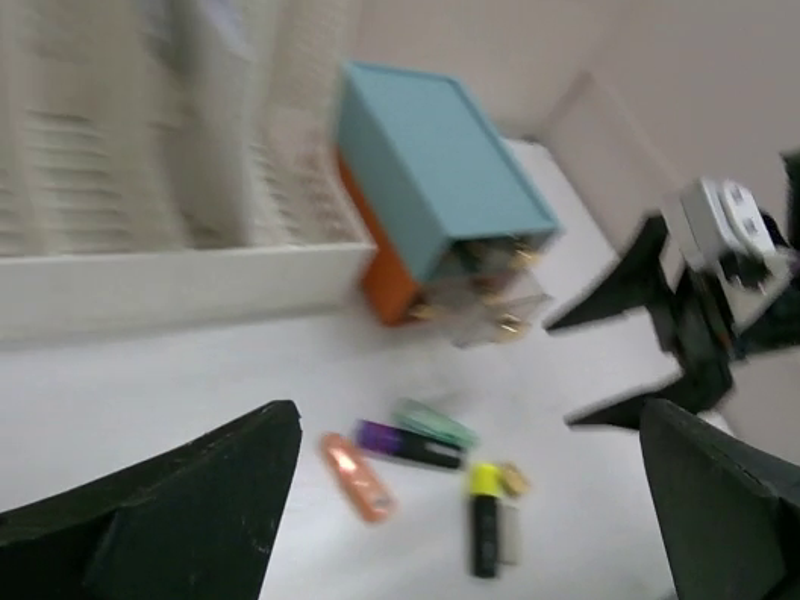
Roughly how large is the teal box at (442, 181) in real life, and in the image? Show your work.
Actual span ≈ 25.0 cm
Edge pixels: (369, 64), (499, 272)
Apparent span = √((499 − 369)² + (272 − 64)²) = 245 px
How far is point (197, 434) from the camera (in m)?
0.46
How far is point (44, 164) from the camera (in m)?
0.51
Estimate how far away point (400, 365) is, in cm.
60.2
